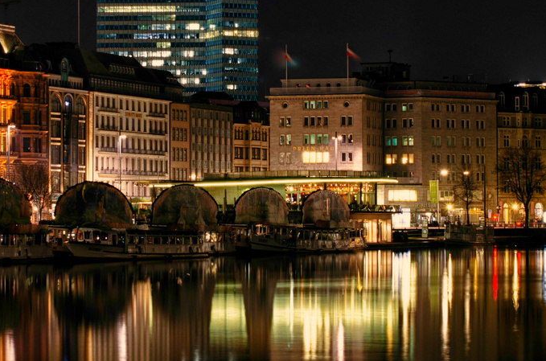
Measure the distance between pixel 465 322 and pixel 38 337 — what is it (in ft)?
56.1

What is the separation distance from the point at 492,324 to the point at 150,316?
46.9ft

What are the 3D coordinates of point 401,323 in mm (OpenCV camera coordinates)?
(5066, 5627, 63906)

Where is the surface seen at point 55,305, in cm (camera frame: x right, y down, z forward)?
(-999, 571, 7482)

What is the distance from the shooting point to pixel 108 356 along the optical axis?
51.4 metres

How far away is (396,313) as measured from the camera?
68.8 meters

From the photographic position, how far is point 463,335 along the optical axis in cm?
5877

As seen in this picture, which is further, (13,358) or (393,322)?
(393,322)

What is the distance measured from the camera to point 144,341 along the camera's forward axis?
56.6m

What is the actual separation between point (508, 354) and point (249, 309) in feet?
70.7

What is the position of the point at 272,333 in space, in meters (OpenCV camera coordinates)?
(-0.02, 5.56, 59.31)

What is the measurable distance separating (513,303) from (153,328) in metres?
21.2

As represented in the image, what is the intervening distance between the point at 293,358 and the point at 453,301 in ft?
91.0

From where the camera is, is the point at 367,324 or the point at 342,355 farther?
the point at 367,324

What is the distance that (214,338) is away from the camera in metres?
57.5

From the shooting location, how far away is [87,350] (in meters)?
53.3

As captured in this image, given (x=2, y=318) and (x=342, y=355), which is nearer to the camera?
(x=342, y=355)

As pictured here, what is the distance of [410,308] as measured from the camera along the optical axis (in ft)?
237

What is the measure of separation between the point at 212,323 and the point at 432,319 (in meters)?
9.03

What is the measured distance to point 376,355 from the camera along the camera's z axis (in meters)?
51.7

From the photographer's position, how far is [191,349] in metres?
53.6
